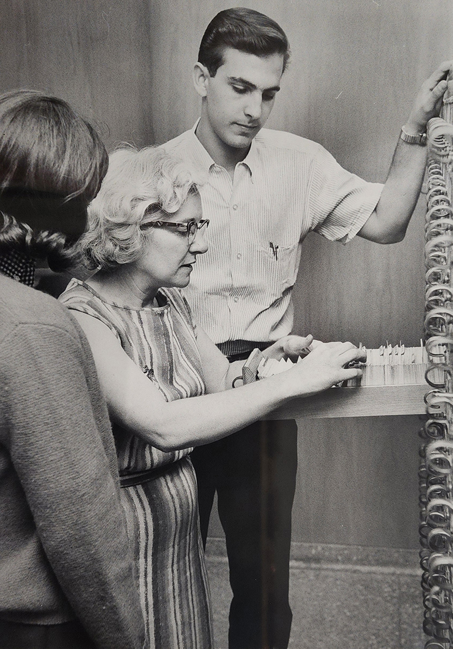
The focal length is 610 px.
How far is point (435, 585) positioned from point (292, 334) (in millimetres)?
460

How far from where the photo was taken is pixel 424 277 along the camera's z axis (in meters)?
1.04

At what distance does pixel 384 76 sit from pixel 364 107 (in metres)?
0.06

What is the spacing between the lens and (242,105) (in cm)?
106

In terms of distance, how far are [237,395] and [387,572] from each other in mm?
435

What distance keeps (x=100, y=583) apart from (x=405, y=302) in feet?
2.18

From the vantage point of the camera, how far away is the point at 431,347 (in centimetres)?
89

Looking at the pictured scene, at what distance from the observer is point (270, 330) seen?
1.10m

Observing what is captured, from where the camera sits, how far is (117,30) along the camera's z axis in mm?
1089

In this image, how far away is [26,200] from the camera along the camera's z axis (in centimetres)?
84

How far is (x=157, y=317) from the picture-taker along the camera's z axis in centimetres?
104

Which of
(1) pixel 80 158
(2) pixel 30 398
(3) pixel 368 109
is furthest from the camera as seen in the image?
(3) pixel 368 109

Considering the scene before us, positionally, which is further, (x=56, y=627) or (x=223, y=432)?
(x=223, y=432)

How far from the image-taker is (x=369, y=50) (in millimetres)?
1019

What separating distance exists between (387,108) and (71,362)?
2.26 ft

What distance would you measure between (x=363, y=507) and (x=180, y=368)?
40cm

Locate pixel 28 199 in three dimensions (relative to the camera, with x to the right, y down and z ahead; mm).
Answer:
(-272, -172, 844)

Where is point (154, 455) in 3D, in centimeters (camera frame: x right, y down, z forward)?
(-12, 21, 98)

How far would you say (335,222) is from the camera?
42.8 inches

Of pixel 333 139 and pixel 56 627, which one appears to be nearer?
pixel 56 627

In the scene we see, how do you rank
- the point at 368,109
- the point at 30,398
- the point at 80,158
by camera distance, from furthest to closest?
the point at 368,109 > the point at 80,158 > the point at 30,398

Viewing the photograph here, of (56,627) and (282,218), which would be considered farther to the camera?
(282,218)

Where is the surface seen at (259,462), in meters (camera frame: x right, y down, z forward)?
(0.06, 0.25, 1.09)
